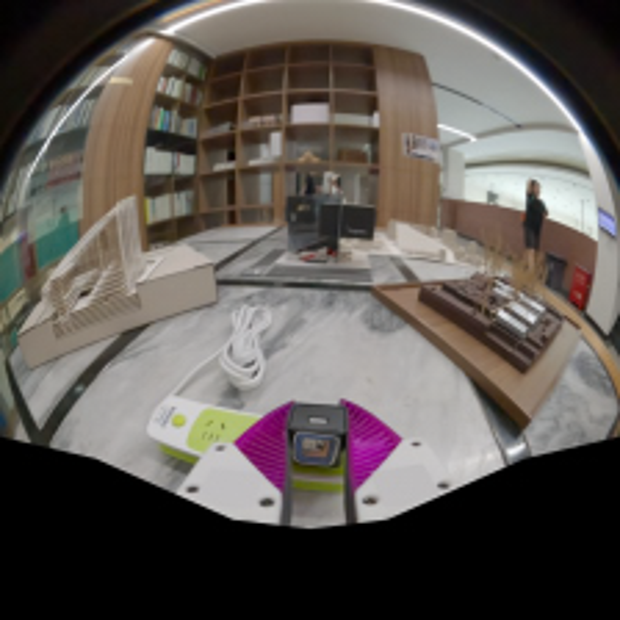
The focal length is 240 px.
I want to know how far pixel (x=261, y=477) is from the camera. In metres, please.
Pixel (x=261, y=477) sits 0.075 m from the camera.
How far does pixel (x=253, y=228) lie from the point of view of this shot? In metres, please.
The distance between the lens and pixel (x=253, y=228) is 1.561 m.
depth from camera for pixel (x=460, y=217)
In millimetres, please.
The depth of pixel (x=460, y=217) is 5673 mm.
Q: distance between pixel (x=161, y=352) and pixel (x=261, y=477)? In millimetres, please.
The Euclidean distance from pixel (x=161, y=352) to pixel (x=261, y=477) measures 329 mm.
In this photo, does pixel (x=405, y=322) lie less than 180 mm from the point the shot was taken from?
Nope.
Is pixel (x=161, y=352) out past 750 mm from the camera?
Nope.
